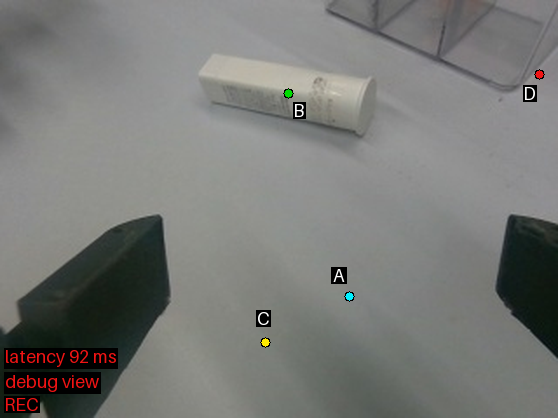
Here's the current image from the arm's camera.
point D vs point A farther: Point D
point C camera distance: 0.143 m
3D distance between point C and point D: 0.186 m
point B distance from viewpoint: 0.179 m
